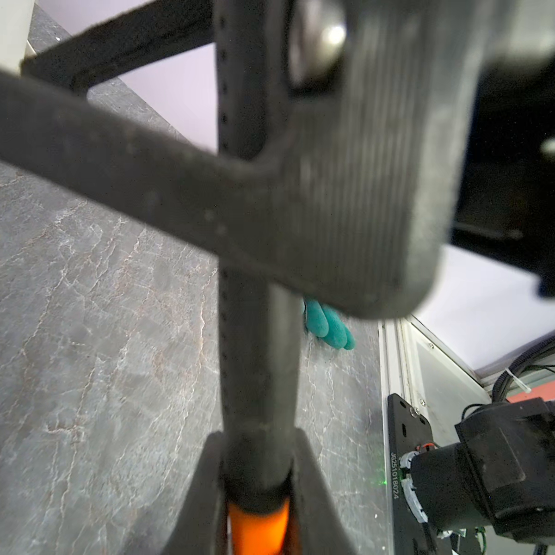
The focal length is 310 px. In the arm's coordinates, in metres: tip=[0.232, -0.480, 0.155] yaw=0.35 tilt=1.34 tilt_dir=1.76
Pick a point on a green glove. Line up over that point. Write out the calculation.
Green glove: pixel (325, 324)
Where the gripper would land: (115, 531)
Gap right in the image ≈ 0.173 m
Gap up in the image ≈ 0.187 m
Image right, in the arm's axes = (cos(yaw), sin(yaw)) = (cos(0.35), sin(0.35)) = (0.939, 0.343)
Image up, in the arm's axes = (-sin(yaw), cos(yaw)) = (-0.343, 0.939)
Move = gap right × image right + gap up × image up = 0.173 × (0.939, 0.343) + 0.187 × (-0.343, 0.939) = (0.098, 0.235) m
New position = tip + move = (0.232, -0.480) + (0.098, 0.235) = (0.330, -0.245) m
Distance to move = √(0.098² + 0.235²) = 0.255 m
Lined up already (within 0.02 m)? 0.255 ≥ 0.02, so no
